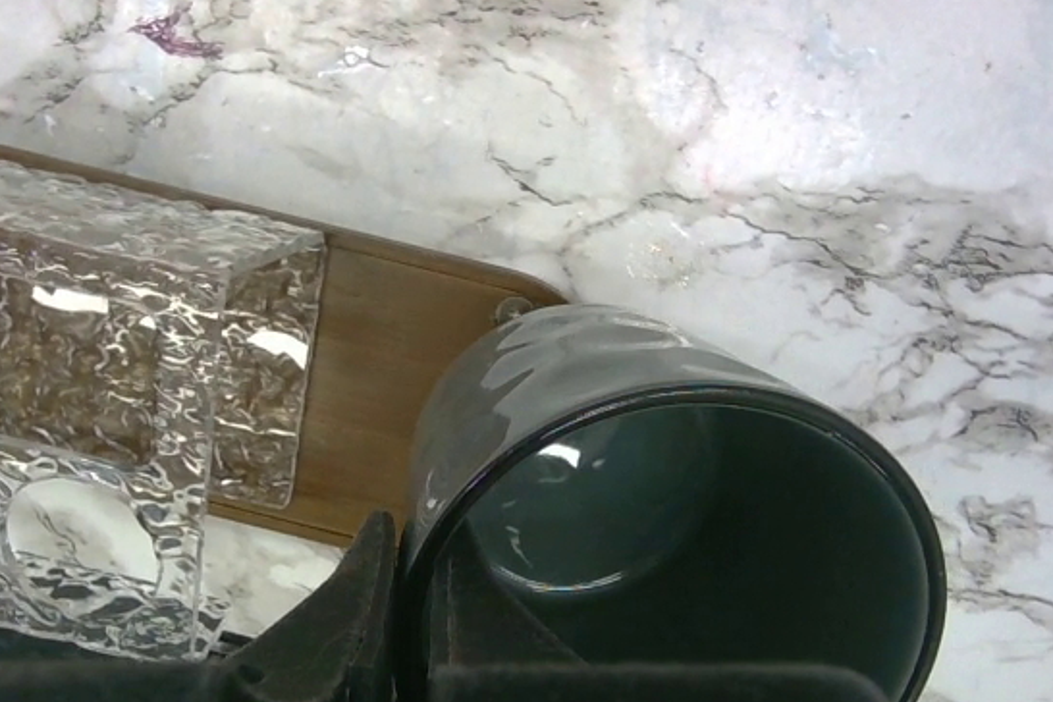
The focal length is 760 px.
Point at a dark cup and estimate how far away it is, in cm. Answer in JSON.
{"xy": [679, 512], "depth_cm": 19.5}
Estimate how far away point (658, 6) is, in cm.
21.7
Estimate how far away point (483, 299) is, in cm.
22.1
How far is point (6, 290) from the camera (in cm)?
23.1
